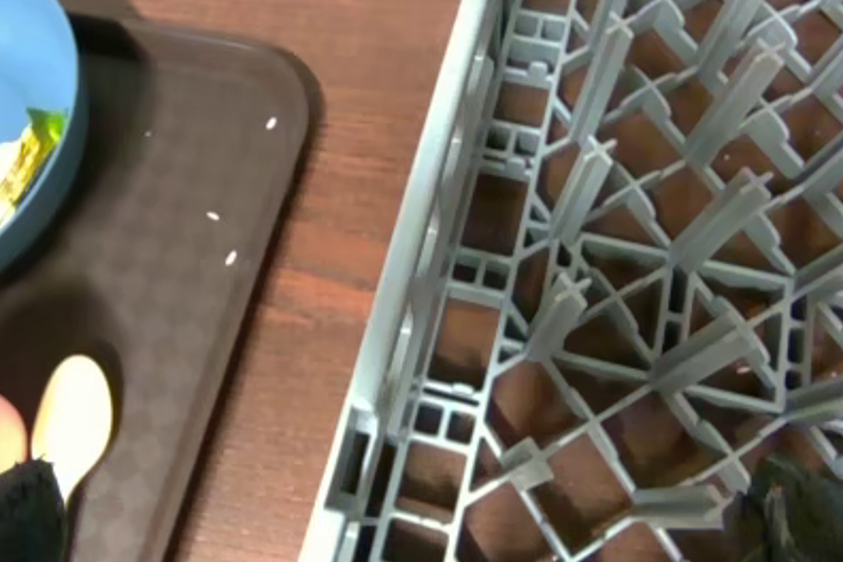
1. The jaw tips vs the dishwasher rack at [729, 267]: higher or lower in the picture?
Lower.
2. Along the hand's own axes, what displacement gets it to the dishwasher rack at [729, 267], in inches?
5.7 inches right / 2.1 inches down / 7.8 inches forward.
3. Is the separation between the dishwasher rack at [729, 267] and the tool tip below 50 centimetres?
Yes.
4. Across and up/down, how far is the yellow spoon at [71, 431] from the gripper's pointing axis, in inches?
5.4 inches left / 4.6 inches down.
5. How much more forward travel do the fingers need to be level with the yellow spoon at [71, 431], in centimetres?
16.6 centimetres.
